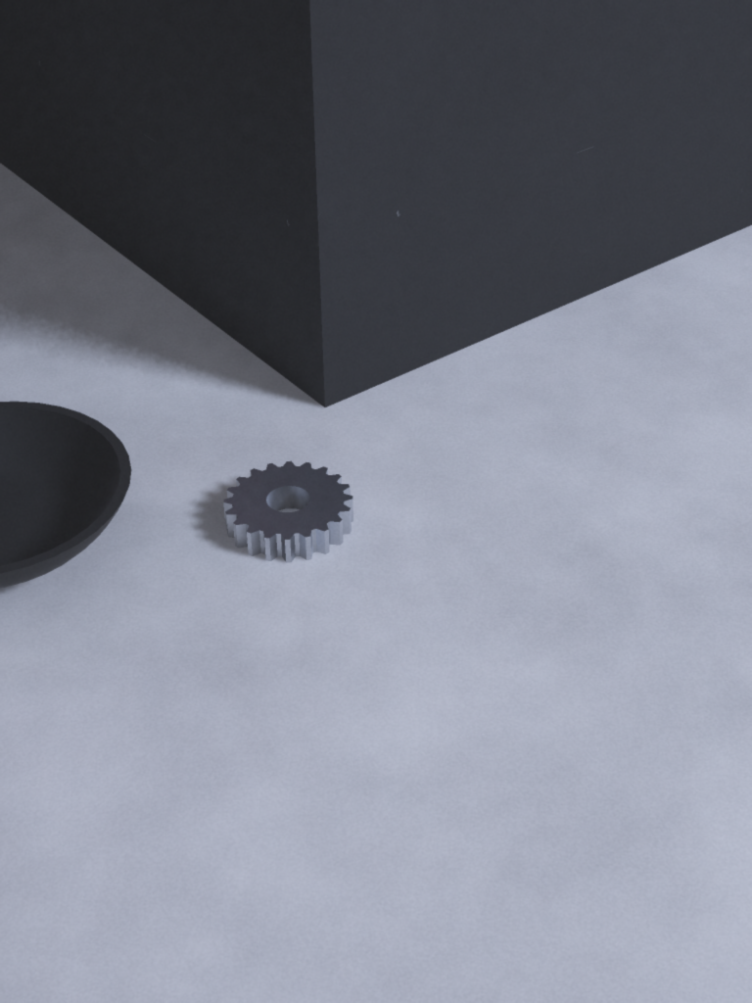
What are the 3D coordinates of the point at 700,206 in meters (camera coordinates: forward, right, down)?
(0.551, 0.113, -0.103)

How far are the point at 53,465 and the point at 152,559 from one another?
1.82 inches

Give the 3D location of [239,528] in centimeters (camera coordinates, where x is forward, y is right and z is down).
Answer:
(42.7, -3.7, 0.7)

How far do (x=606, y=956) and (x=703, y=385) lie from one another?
0.717 ft

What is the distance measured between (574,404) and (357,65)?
0.12 meters

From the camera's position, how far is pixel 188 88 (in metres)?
0.48

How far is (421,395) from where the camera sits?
490 mm

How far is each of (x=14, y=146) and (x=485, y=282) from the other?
0.696 feet

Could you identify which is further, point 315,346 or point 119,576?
point 315,346

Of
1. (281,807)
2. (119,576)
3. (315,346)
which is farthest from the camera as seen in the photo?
(315,346)

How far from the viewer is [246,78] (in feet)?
1.47

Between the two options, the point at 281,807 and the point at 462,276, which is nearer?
the point at 281,807

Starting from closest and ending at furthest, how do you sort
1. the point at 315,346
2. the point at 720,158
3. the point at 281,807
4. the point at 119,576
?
the point at 281,807 < the point at 119,576 < the point at 315,346 < the point at 720,158

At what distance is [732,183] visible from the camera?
55.6 centimetres

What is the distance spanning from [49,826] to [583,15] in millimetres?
281

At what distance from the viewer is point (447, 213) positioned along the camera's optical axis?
18.77 inches

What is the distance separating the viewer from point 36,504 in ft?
1.45

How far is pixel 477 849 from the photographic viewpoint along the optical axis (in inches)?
13.68

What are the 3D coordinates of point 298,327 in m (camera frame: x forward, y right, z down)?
(0.479, -0.024, -0.052)

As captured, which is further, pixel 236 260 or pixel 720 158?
pixel 720 158

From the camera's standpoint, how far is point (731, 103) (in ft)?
1.75

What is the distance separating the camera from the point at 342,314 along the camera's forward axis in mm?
470

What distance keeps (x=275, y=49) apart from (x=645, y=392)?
0.15m
